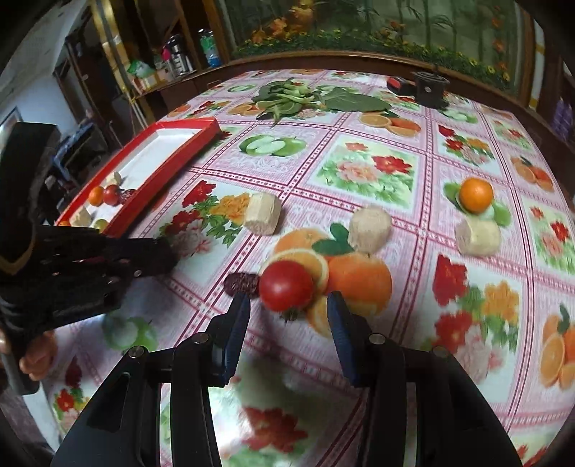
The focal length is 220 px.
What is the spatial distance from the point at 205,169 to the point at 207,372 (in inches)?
9.19

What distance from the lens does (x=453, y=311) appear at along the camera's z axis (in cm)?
11.1

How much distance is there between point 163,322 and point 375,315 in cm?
15.0

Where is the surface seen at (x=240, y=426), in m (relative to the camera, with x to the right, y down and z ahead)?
(-0.027, 0.111, 0.094)

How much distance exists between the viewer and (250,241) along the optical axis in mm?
171

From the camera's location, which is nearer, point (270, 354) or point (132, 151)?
point (270, 354)

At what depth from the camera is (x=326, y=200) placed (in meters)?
0.18

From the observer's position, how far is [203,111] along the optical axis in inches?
15.44

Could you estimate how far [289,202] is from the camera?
18.8 cm

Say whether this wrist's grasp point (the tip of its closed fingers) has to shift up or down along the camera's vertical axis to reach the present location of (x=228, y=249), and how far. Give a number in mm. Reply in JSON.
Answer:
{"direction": "up", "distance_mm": 29}

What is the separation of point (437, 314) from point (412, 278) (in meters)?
0.03

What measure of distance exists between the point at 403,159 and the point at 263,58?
1.24 metres

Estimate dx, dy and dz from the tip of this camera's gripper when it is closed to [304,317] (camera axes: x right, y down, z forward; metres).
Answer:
(0.011, 0.011, 0.002)

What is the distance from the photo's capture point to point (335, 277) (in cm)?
14.3

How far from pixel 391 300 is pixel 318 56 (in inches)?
48.49

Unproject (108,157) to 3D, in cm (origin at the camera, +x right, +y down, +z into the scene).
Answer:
(-286.9, -133.7, 254.5)

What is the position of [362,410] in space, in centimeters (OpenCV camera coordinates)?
(4.3, 9.6, 9.1)

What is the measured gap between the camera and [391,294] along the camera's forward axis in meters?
0.13

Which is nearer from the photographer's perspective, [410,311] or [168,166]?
[410,311]

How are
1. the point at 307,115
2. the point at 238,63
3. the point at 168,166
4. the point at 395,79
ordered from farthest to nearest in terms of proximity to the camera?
the point at 238,63, the point at 395,79, the point at 307,115, the point at 168,166

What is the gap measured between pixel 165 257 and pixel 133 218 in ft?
0.31

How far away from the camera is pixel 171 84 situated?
3.760 feet

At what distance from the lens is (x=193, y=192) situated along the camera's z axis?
0.22m

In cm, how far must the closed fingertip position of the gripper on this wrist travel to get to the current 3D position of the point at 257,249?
5.2

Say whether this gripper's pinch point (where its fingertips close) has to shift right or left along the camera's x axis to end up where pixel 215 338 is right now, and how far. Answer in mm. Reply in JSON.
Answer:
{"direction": "left", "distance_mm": 29}

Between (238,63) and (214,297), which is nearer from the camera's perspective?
(214,297)

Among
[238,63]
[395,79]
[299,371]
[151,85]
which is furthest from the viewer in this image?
[151,85]
